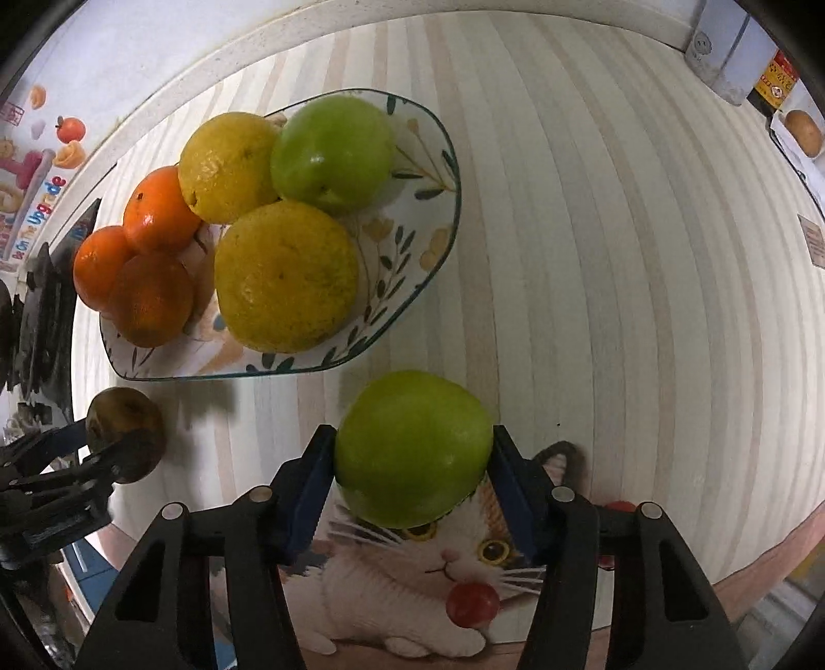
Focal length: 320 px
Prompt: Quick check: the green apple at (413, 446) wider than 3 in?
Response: no

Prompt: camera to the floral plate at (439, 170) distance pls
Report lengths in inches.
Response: 4.8 in

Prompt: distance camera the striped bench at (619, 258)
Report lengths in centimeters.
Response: 12.7 cm

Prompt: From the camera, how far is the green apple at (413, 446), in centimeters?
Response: 9.2 cm

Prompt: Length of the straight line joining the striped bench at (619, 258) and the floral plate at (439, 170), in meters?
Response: 0.095 m

